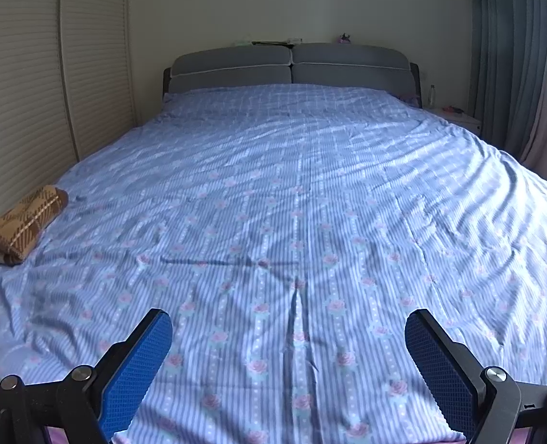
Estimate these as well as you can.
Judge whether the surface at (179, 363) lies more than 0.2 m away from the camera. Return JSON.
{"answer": true}

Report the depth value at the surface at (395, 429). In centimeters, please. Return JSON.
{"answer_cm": 22.5}

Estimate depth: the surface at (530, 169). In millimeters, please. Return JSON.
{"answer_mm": 1334}

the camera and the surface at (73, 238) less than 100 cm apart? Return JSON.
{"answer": true}

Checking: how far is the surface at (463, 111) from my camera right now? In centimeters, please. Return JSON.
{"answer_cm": 207.4}

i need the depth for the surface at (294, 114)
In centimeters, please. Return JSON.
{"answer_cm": 128.5}

